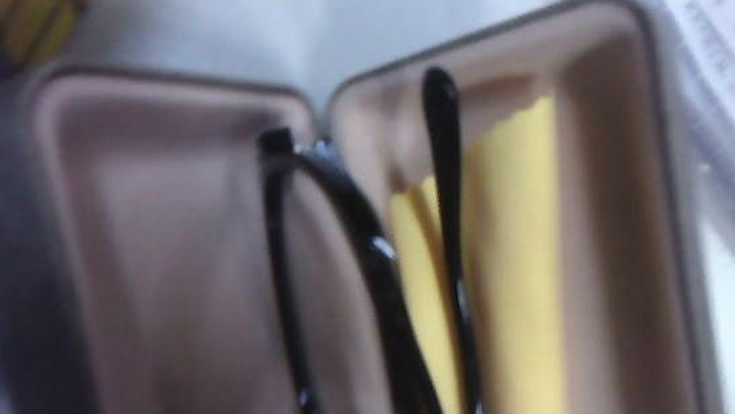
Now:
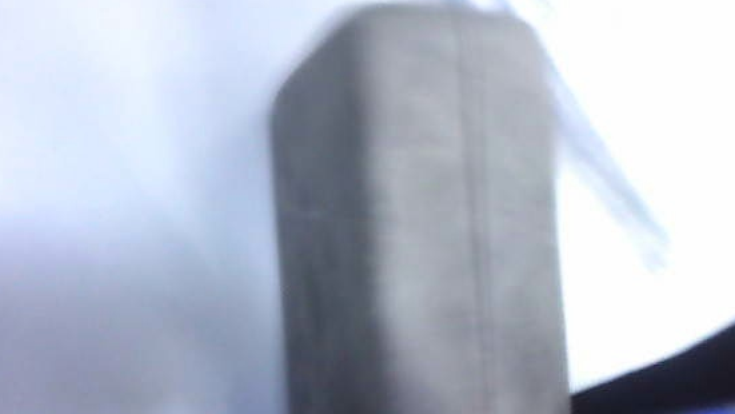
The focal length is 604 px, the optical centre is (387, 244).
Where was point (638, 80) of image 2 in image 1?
out of view
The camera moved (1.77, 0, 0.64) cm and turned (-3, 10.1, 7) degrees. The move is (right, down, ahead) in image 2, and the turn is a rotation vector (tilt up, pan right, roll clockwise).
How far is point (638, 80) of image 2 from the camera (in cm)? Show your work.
Same point in image 1: out of view, so can't triangulate
Depth by eye ≈ 19.6 cm
